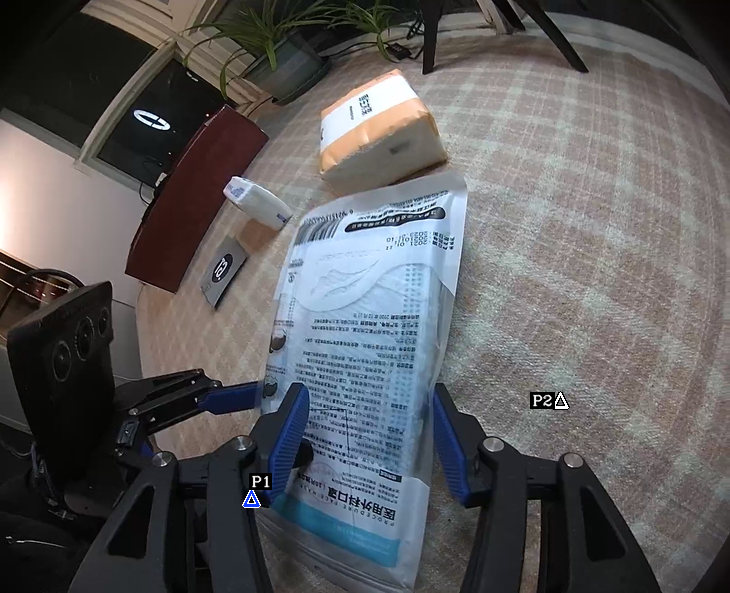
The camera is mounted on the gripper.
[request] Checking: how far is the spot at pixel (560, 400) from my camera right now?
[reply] 96mm
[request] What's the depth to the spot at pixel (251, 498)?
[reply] 61mm
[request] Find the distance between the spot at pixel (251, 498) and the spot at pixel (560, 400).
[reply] 121mm
